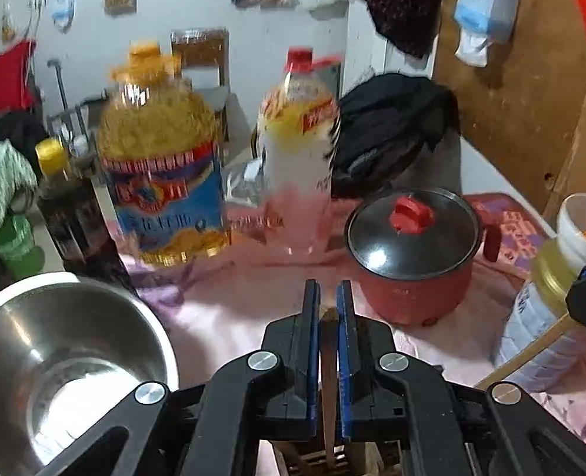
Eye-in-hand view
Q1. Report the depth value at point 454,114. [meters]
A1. 0.975 meters

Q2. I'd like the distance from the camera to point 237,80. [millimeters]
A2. 2289 millimeters

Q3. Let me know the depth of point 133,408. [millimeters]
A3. 66 millimeters

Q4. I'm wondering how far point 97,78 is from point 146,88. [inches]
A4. 89.7 inches

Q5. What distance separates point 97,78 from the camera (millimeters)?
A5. 2100 millimeters

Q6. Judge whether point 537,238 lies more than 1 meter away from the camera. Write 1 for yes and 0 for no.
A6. 0

